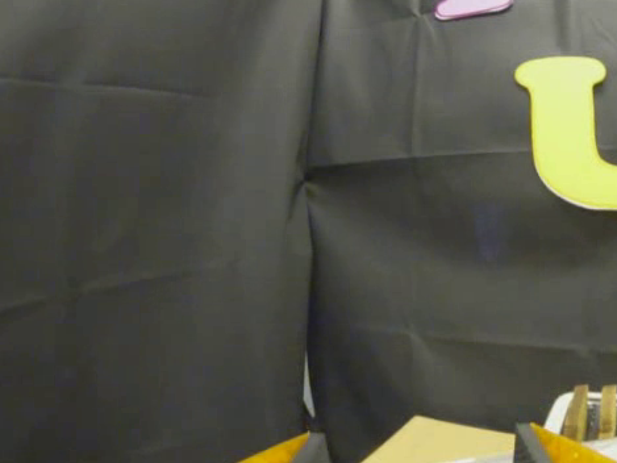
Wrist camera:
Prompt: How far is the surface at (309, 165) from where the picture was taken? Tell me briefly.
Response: Measured from the camera, the surface at (309, 165) is 107.4 cm away.

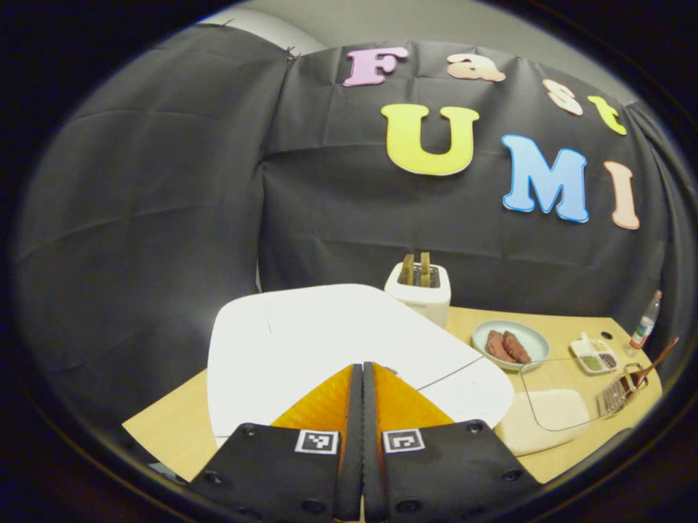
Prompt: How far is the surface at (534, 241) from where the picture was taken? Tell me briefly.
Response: Measured from the camera, the surface at (534, 241) is 56.8 cm away.

